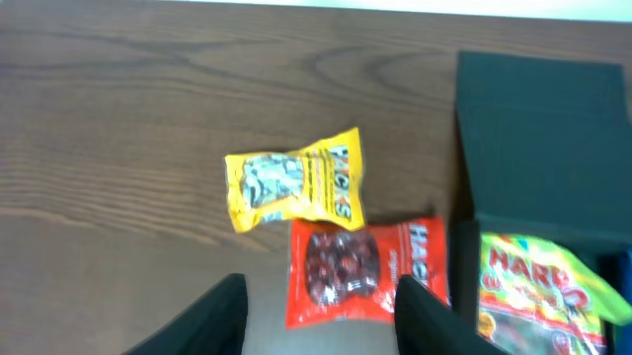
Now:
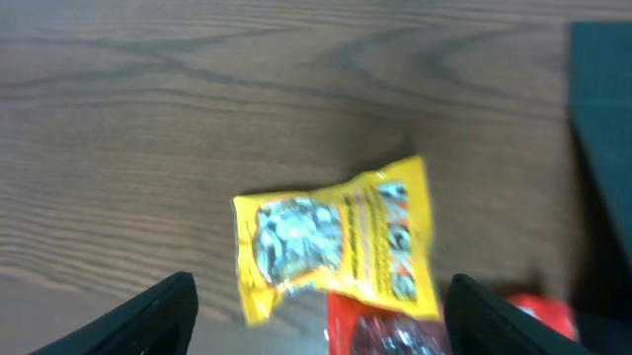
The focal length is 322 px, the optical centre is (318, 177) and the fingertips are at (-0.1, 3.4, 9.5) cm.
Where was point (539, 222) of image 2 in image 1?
[433, 175]
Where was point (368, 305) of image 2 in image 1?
[319, 220]
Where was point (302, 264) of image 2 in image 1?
[275, 196]
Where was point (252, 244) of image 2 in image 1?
[239, 185]
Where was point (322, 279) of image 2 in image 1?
[288, 204]
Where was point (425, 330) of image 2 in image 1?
[356, 239]
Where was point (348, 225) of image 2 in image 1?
[308, 170]
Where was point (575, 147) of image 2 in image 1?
[455, 129]
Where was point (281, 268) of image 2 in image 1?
[260, 199]
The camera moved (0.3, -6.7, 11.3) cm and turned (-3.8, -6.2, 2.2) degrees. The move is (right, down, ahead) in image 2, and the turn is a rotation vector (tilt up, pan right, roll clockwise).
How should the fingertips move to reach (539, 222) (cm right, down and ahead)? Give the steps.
In image 1: (433, 175)
Lens distortion: small
With the camera's turn undone = (433, 175) rotated by (3.8, 6.2, -2.2) degrees = (474, 148)
Disparity in y = 148 - 222 = -74 px
Pixels from centre = 148 - 177 = -29 px
Depth = (focal length * move down - pixels from centre * move ahead) / disparity = (322 * (-6.7) - (-29) * 11.3) / (-74) = (-2157.4 - (-327.7)) / (-74) = -1829.7 / (-74) = 24.7 cm
Right of the camera: about 17.2 cm
Down from the camera: about 3.5 cm
From the fingertips = (right, down, depth) - fingertips = (17.2, 3.5, 24.7) - (-0.1, 3.4, 9.5) = (17.3, 0.1, 15.2) cm
If I closed now, would that point be between the fingertips? no
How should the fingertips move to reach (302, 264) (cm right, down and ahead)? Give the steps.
In image 1: (275, 196)
Lens distortion: small
With the camera's turn undone = (275, 196) rotated by (3.8, 6.2, -2.2) degrees = (310, 175)
Disparity in y = 175 - 264 = -89 px
Pixels from centre = 175 - 177 = -2 px
Depth = (focal length * move down - pixels from centre * move ahead) / disparity = (322 * (-6.7) - (-2) * 11.3) / (-89) = (-2157.4 - (-22.6)) / (-89) = -2134.8 / (-89) = 24.0 cm
Right of the camera = (x - centre x) * depth / focal length = (302 - 318) * 24.0 / 322 = -1.2 cm
Down from the camera = (y - centre y) * depth / focal length = (264 - 177) * 24.0 / 322 = 6.5 cm
From the fingertips = (right, down, depth) - fingertips = (-1.2, 6.5, 24.0) - (-0.1, 3.4, 9.5) = (-1.1, 3.1, 14.5) cm
If I closed now, would that point be between the fingertips? no
